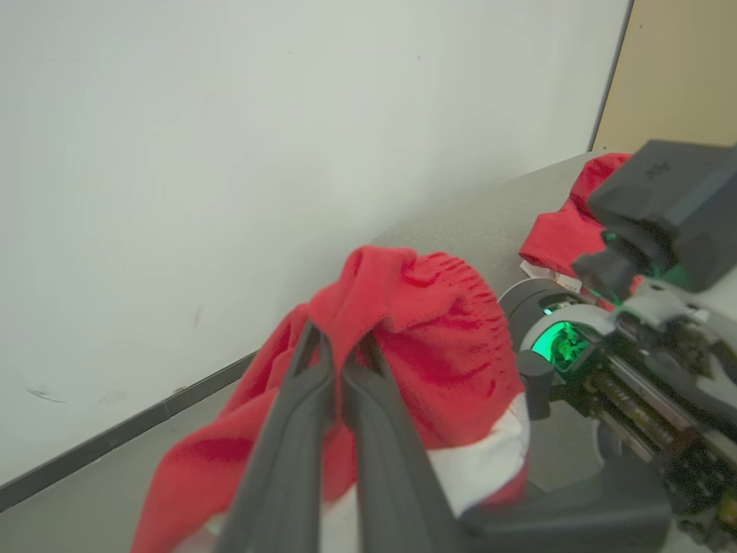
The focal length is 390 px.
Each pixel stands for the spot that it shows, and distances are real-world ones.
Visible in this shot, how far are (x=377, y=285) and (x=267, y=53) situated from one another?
1.984 feet

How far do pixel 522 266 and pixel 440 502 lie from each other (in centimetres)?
48.1

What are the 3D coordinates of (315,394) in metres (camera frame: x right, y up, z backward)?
(-0.010, -0.023, -0.076)

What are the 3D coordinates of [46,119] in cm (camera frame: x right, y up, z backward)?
(-38.1, 18.5, -41.6)

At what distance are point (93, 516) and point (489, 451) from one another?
702 millimetres

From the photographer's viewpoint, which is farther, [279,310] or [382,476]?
[279,310]

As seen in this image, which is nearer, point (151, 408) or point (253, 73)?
point (253, 73)

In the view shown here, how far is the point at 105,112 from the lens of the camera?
456mm

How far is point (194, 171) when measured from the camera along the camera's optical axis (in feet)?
1.86

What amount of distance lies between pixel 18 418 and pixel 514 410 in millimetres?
701

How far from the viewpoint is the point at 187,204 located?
0.58 m

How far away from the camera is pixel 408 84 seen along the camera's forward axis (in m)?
0.80

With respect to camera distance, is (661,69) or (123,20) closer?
(123,20)

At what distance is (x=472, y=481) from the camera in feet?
0.34

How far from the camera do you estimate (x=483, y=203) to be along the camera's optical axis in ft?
2.27

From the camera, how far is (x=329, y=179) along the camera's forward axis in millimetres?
757

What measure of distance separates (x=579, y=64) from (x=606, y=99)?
16.13 inches

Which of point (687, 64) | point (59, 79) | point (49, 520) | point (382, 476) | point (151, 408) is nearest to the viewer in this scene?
point (382, 476)

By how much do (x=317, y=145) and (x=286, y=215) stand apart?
0.14 meters

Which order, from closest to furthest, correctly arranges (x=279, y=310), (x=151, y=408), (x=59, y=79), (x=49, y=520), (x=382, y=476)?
(x=382, y=476) < (x=59, y=79) < (x=49, y=520) < (x=151, y=408) < (x=279, y=310)

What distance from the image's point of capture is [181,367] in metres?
0.69

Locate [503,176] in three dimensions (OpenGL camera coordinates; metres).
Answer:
(0.432, 0.321, -1.259)

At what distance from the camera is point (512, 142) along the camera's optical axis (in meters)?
1.21
